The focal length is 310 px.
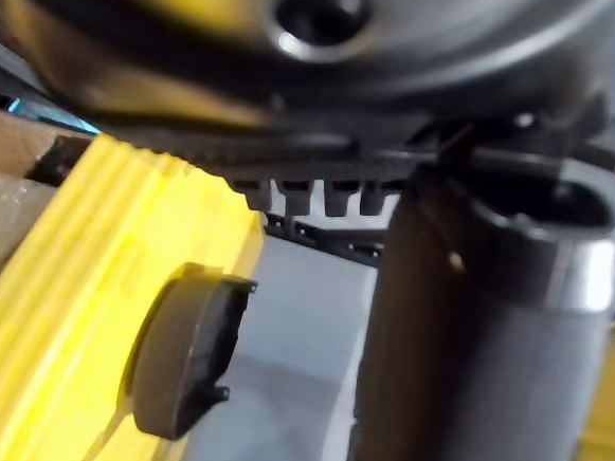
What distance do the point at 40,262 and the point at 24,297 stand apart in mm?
20

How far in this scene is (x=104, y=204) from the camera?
197mm

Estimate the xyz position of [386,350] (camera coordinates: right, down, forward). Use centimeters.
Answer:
(1.7, 2.6, 6.8)

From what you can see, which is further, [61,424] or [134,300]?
[134,300]

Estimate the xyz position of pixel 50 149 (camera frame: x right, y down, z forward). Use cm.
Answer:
(-32.5, -10.2, 41.6)

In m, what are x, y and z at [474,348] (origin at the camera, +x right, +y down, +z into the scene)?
(0.027, 0.019, 0.049)

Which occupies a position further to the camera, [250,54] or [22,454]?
[22,454]

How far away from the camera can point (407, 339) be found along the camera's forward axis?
0.06 meters

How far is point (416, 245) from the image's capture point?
5.9 centimetres

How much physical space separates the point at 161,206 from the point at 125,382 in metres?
0.13

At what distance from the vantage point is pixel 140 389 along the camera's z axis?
243mm

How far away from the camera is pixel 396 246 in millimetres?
67

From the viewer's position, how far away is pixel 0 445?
0.488 ft

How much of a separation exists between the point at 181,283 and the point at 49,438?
133 millimetres

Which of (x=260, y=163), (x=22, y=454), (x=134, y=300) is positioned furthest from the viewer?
(x=134, y=300)

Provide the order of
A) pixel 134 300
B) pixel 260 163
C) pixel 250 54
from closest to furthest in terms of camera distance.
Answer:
1. pixel 250 54
2. pixel 260 163
3. pixel 134 300

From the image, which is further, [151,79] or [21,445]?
[21,445]

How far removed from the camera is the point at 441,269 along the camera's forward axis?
53 millimetres

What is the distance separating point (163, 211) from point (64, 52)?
18.6cm

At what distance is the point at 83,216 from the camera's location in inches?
7.69

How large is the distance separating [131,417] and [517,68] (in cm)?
32.7

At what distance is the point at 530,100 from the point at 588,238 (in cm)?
2.2

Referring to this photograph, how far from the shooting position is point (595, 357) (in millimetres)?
46
